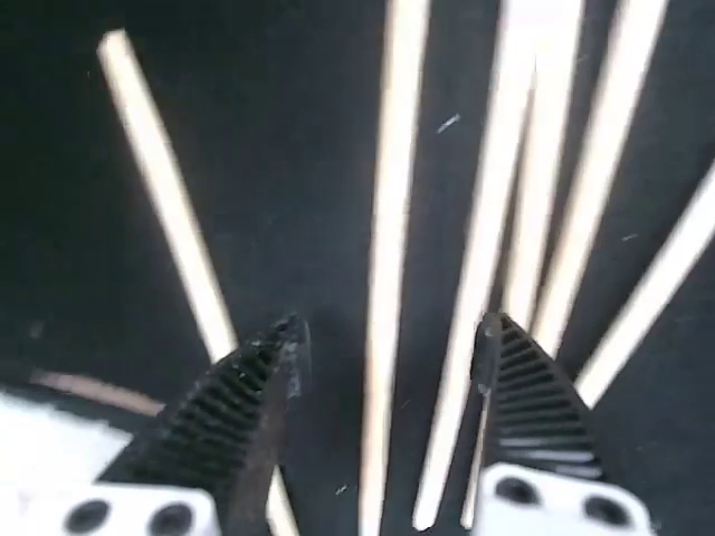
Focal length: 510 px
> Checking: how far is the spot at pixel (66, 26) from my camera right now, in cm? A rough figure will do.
It's roughly 10 cm from the lens.
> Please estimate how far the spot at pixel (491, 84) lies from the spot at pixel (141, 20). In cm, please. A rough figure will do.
About 7 cm, straight-line.
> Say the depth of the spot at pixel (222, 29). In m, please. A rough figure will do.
It's roughly 0.10 m from the lens.
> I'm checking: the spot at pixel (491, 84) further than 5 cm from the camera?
Yes
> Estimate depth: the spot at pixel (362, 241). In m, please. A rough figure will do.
The camera is 0.12 m from the spot at pixel (362, 241).
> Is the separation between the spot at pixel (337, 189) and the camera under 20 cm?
Yes
